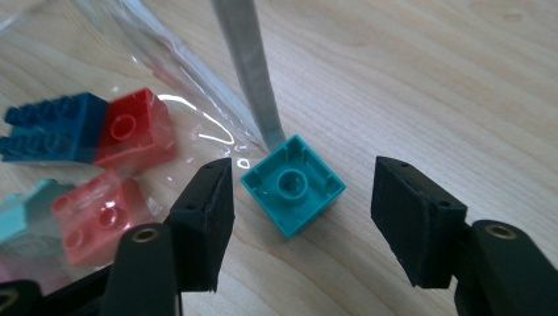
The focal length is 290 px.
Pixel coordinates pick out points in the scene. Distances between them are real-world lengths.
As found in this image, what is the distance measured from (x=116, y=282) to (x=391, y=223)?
2.90 inches

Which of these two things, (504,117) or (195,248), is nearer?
(195,248)

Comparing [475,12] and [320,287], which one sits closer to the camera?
[320,287]

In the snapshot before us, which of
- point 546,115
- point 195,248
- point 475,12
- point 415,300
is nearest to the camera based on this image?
point 195,248

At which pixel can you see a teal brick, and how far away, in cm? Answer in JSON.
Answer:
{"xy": [294, 183], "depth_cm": 12.2}

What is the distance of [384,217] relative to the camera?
9.2 centimetres

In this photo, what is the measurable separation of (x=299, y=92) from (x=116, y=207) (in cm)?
10.6

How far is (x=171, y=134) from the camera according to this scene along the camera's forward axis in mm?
152

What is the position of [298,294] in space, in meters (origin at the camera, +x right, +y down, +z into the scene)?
(0.009, 0.060, 0.125)

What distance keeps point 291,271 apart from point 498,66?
15.2 cm

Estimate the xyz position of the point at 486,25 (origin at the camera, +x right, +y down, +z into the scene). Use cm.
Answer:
(11.8, -7.5, 16.1)

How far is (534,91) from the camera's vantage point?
0.145 metres

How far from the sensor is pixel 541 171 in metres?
0.132

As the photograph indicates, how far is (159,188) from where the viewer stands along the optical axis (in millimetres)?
146

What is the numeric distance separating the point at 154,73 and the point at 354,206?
0.451 feet

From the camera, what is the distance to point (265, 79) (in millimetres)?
95

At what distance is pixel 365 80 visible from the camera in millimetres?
156

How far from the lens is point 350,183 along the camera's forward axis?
139 mm
